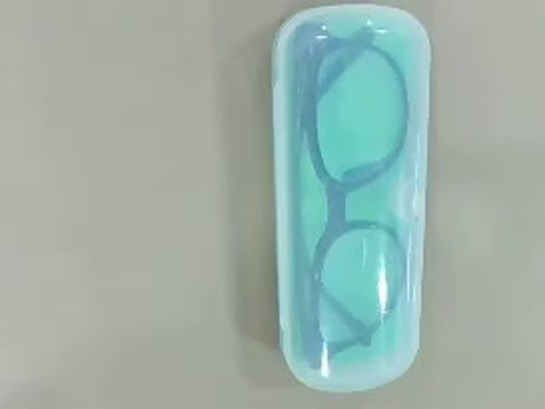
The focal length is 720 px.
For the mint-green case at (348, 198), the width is 0.064 m.
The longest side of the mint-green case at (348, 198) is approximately 0.165 m.
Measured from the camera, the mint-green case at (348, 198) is 0.289 m away.
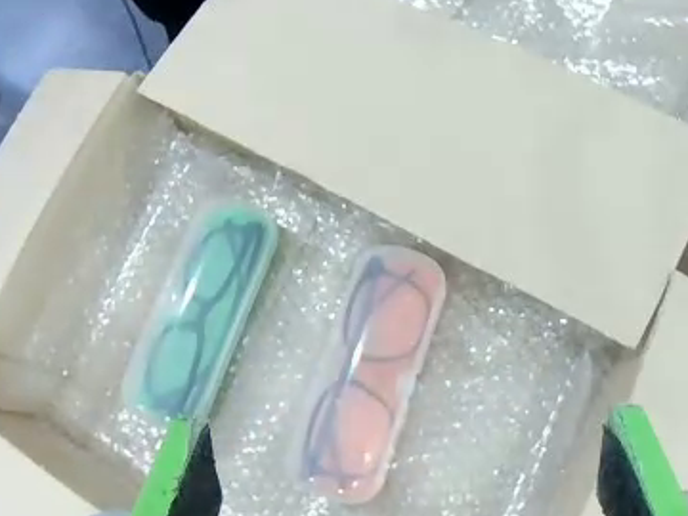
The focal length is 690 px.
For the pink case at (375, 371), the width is 0.056 m.
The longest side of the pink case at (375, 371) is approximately 0.169 m.
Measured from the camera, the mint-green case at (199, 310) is 0.448 m away.
